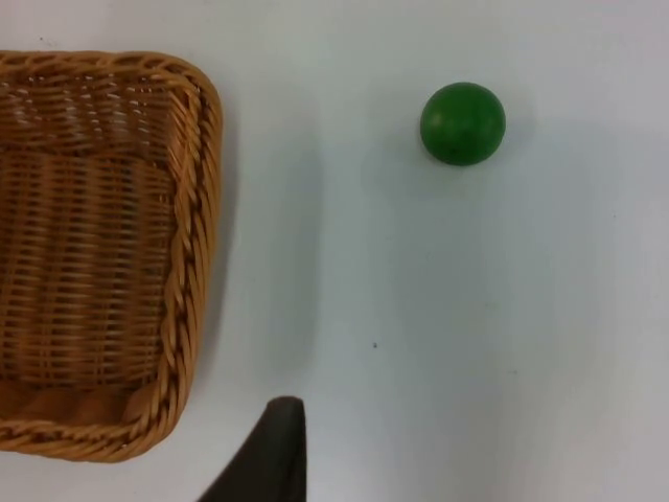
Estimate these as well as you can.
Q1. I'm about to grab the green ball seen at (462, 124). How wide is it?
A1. 4 centimeters

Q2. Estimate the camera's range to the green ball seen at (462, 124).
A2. 33 centimeters

